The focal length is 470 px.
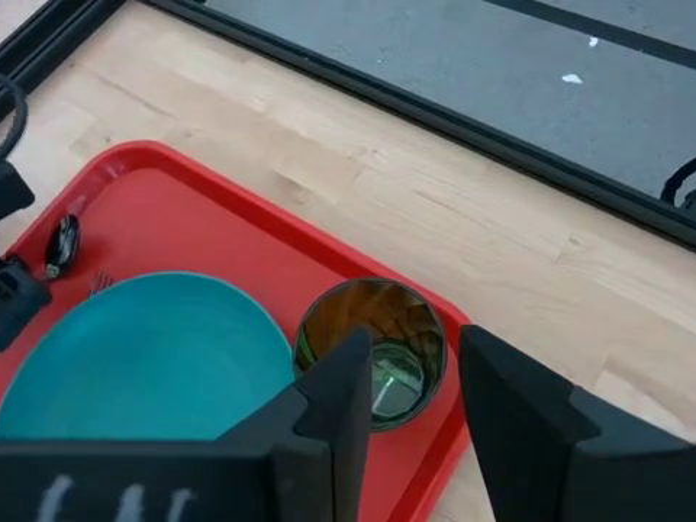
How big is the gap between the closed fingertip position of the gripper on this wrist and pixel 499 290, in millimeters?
299

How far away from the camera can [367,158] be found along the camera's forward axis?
463 millimetres

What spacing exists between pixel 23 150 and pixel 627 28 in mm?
1695

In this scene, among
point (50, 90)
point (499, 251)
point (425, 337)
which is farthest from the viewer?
point (50, 90)

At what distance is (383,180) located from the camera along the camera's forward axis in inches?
17.73

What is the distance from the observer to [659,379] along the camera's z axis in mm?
334

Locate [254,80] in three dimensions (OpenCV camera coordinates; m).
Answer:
(-0.105, -0.203, 0.533)

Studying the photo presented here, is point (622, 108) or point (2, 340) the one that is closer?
point (2, 340)

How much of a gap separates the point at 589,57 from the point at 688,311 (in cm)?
140.0

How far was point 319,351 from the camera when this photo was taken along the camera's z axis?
30.0 cm

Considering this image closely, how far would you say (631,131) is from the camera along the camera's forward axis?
1.33m

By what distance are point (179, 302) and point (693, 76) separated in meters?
1.63

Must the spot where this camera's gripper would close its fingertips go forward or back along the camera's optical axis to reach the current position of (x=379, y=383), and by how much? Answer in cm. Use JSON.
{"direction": "forward", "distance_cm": 25.5}

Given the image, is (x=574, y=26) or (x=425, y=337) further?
(x=574, y=26)

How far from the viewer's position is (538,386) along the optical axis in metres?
0.07

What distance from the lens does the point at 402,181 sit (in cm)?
44.6

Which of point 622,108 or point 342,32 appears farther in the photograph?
point 342,32

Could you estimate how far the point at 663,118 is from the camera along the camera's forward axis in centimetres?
132.7

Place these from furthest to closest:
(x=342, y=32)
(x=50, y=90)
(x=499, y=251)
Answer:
(x=342, y=32), (x=50, y=90), (x=499, y=251)

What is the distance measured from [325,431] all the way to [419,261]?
0.36m

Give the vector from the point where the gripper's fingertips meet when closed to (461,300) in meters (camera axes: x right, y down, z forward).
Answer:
(0.080, 0.014, 0.281)

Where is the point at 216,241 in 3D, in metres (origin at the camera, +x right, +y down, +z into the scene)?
(-0.125, -0.019, 0.454)

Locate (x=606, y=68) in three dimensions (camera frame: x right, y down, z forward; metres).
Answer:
(0.809, -0.600, 1.429)

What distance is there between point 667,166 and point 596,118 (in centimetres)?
24.2

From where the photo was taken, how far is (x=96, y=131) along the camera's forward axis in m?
0.55

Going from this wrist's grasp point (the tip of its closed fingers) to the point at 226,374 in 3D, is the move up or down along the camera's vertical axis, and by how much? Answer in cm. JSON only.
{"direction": "down", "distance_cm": 7.5}

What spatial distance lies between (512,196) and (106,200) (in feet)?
1.34
